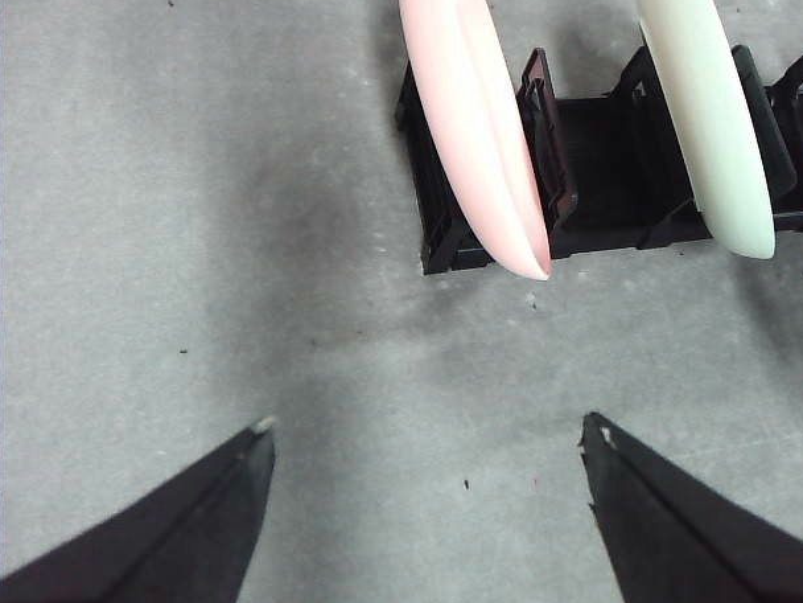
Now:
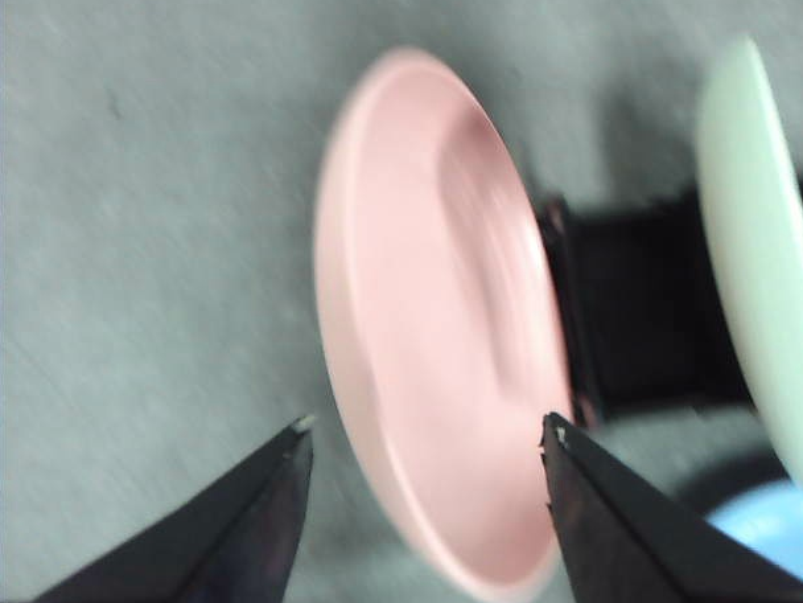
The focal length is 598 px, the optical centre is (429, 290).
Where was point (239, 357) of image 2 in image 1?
[276, 192]
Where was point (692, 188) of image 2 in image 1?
[630, 63]
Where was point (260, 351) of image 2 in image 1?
[294, 188]
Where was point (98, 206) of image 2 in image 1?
[155, 71]
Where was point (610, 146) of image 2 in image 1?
[564, 60]
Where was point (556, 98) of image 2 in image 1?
[522, 25]
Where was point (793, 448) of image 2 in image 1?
[716, 166]
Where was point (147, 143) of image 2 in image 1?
[197, 28]
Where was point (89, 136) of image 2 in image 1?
[148, 19]
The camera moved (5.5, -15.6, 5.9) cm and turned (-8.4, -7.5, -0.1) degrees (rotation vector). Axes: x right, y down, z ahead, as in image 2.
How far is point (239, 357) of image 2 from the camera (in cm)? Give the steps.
Match in image 1: (276, 192)
Lens distortion: small
With the camera's turn undone = (276, 192) rotated by (8.4, 7.5, 0.1) degrees = (354, 102)
Shift in y = 102 - 357 = -255 px
Pixels from centre = 102 - 290 = -188 px
Depth = (focal length · move down - pixels from centre · move ahead) / shift = (598 · (-15.6) - (-188) · 5.9) / (-255) = (-9328.8 - (-1109.2)) / (-255) = -8219.6 / (-255) = 32.2 cm
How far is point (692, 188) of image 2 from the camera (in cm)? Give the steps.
Match in image 1: (630, 63)
Lens distortion: small
With the camera's turn undone = (630, 63) rotated by (8.4, 7.5, 0.1) degrees = (741, -61)
Shift in y = -61 - 188 = -249 px
Pixels from centre = -61 - 290 = -351 px
Depth = (focal length · move down - pixels from centre · move ahead) / shift = (598 · (-15.6) - (-351) · 5.9) / (-249) = (-9328.8 - (-2070.9)) / (-249) = -7257.9 / (-249) = 29.1 cm
